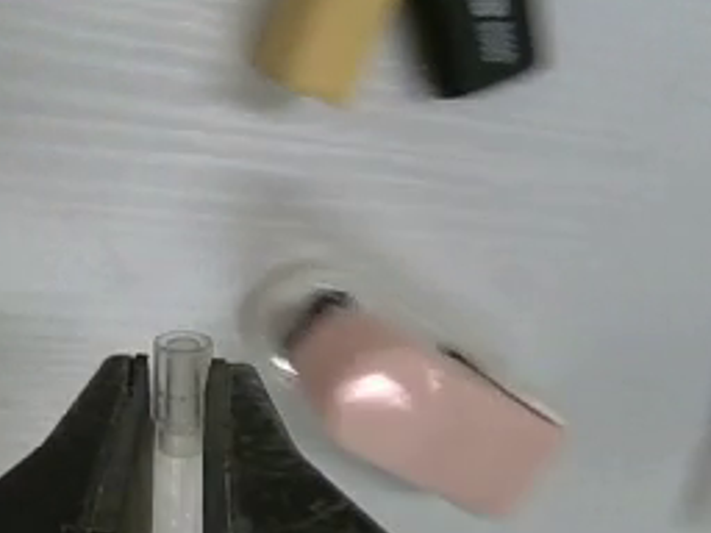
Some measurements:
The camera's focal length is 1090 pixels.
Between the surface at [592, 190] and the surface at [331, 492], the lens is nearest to the surface at [331, 492].
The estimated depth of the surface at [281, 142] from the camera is 20.9cm.
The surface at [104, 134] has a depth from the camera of 19.6cm.
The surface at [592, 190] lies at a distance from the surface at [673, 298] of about 3.5cm.
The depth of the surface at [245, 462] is 10.2cm.
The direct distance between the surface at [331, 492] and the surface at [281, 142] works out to 12.2cm.
